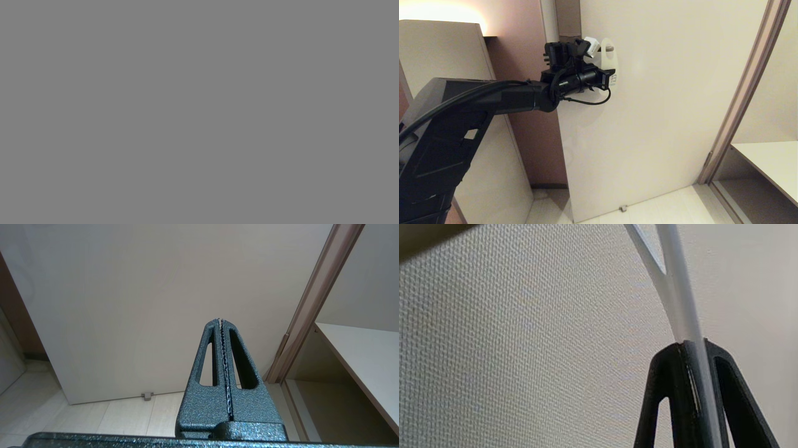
(1) How far does the surface at (769, 327) lie from the point of view of this shot? Round it.
Solution: 65 centimetres.
(2) How far does the surface at (774, 389) lie from the point of view of this shot? Round it.
Solution: 72 centimetres.
(3) How far does the surface at (772, 382) lie from the point of view of this shot? Round it.
Solution: 71 centimetres.
(4) How far does the surface at (767, 337) lie from the point of view of this shot? Round it.
Solution: 65 centimetres.
(5) What's the straight distance from the surface at (769, 327) over to the surface at (774, 389)? Round it.
Solution: 13 centimetres.
